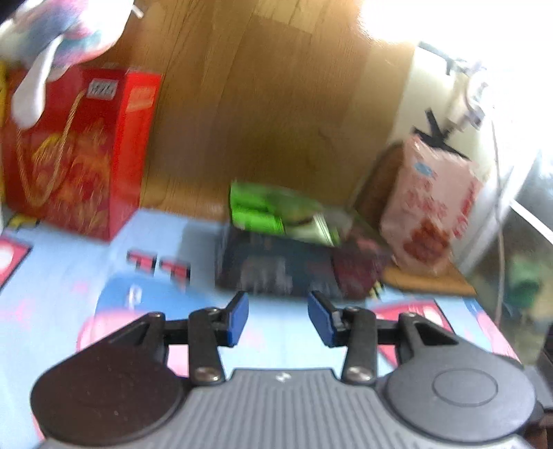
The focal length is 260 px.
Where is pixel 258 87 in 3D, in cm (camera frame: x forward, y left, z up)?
(30.2, 3.3, 20.2)

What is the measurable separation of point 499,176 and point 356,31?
0.334 metres

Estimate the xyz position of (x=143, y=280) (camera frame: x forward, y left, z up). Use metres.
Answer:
(0.235, 0.143, -0.044)

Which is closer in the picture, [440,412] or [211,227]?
[440,412]

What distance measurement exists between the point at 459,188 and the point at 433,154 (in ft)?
0.279

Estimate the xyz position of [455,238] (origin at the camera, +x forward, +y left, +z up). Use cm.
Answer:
(42.5, -33.7, -0.1)

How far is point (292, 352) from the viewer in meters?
0.230

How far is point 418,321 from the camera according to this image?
0.282 feet

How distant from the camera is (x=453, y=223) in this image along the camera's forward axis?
416 mm

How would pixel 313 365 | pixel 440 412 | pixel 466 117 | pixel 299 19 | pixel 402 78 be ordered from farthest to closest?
1. pixel 466 117
2. pixel 402 78
3. pixel 299 19
4. pixel 313 365
5. pixel 440 412

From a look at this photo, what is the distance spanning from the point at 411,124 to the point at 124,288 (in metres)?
0.506

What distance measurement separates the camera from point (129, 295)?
0.698ft

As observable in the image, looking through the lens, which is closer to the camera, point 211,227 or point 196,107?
point 196,107

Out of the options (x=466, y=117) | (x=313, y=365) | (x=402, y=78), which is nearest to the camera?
(x=313, y=365)

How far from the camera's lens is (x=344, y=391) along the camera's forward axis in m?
0.053

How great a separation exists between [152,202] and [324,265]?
26.7cm

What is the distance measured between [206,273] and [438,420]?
0.895ft

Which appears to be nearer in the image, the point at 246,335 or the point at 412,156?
the point at 246,335

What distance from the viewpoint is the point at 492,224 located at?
53.9 centimetres

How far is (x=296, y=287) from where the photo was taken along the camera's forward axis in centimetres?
28.0

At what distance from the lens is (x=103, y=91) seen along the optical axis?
6.58 inches

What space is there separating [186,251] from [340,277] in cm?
18.6

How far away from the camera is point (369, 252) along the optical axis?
0.916ft
